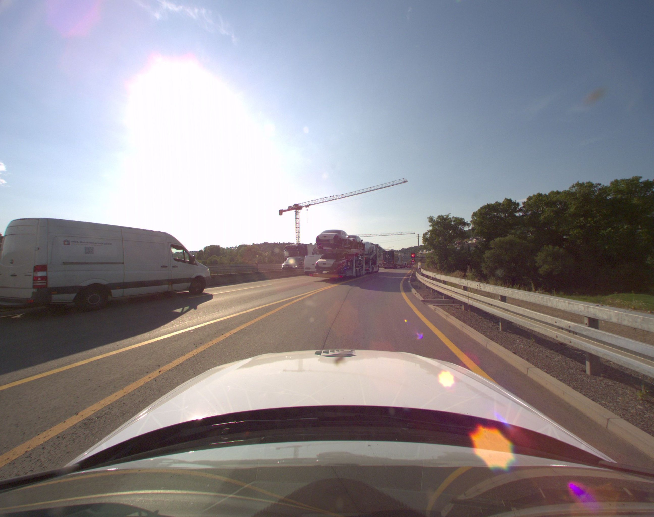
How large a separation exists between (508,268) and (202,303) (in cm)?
9249

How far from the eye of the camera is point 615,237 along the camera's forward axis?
63.0 m

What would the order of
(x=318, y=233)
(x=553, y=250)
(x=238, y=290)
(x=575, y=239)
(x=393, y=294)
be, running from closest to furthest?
(x=393, y=294) → (x=238, y=290) → (x=318, y=233) → (x=553, y=250) → (x=575, y=239)

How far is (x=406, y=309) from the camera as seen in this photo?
7.39 meters

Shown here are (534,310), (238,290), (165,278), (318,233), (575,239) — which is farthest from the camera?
(575,239)

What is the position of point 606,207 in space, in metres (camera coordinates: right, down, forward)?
(72.66, -12.82, 64.56)

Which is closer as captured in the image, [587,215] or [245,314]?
[245,314]

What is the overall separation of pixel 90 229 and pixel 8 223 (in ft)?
4.91

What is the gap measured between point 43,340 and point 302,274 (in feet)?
69.6

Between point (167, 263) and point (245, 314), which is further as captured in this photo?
point (167, 263)

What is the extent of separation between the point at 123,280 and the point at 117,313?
1.32 meters

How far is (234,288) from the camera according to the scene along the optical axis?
1292cm

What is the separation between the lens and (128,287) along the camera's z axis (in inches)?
313

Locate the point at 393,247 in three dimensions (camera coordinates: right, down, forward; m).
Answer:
(14.05, -2.17, 55.19)

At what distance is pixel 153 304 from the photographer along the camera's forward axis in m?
8.38

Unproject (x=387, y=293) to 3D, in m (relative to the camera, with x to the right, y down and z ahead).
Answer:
(2.47, 1.61, 10.89)

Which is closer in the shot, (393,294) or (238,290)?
(393,294)

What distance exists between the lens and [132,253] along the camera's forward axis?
815 centimetres

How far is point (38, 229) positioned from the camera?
20.2ft

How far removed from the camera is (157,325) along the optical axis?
5561mm

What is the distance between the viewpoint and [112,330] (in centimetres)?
518

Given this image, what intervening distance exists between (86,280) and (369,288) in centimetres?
1095

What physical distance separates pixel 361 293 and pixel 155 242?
325 inches
